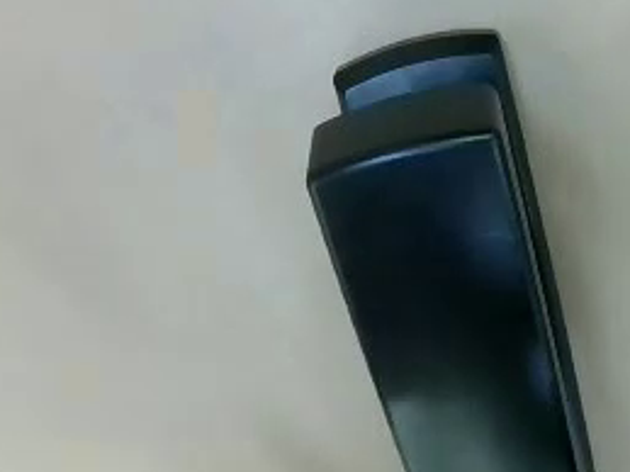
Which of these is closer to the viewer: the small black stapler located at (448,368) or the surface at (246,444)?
small black stapler located at (448,368)
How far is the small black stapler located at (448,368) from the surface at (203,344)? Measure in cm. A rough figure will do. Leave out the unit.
8
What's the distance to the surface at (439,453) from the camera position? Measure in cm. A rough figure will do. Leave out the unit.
14
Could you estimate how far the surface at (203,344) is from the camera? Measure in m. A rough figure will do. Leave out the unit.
0.20
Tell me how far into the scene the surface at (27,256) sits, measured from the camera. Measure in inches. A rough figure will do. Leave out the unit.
8
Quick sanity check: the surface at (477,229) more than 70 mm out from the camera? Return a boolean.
true
